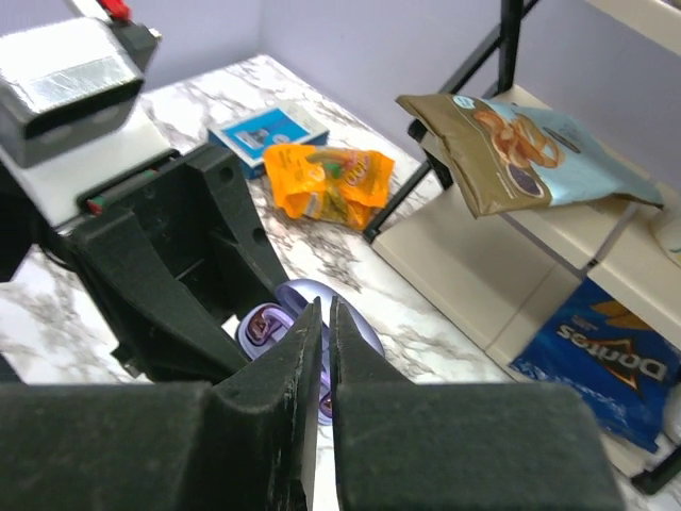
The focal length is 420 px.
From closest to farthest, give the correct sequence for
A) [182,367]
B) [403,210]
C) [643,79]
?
[182,367] → [643,79] → [403,210]

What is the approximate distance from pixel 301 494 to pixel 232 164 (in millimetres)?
133

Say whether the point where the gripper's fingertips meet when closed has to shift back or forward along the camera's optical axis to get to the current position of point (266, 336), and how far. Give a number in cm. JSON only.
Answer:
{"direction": "forward", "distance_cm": 2.4}

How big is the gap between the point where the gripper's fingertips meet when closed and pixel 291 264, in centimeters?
47.3

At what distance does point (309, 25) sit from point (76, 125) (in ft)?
2.737

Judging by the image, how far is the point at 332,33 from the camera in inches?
32.44

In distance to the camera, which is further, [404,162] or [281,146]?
[404,162]

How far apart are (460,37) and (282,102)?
0.336 metres

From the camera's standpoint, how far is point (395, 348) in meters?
0.575

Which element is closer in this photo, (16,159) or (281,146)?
(16,159)

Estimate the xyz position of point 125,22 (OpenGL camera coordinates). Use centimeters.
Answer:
(-7.3, 7.9, -13.8)

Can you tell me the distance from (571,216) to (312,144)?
45.9cm

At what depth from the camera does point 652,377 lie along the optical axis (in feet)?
1.705

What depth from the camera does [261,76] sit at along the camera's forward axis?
88.9cm

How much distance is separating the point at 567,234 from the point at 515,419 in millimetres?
466

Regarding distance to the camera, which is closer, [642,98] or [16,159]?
[16,159]

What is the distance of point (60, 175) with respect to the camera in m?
0.151

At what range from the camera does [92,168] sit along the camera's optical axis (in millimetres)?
158

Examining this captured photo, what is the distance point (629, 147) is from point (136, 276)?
27.44 inches

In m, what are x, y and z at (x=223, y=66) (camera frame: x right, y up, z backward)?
(-0.262, 0.420, -0.912)

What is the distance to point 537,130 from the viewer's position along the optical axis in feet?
1.629

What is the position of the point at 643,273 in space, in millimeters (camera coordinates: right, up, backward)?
(316, -16, -436)

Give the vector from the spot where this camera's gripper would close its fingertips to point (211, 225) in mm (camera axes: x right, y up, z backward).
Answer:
(-54, 34, -39)

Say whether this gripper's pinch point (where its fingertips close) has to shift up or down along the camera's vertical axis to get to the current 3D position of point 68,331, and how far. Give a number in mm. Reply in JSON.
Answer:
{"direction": "down", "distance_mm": 67}

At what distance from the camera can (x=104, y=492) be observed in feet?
0.096

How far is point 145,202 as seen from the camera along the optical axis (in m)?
0.166

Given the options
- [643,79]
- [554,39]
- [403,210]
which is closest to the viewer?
[643,79]
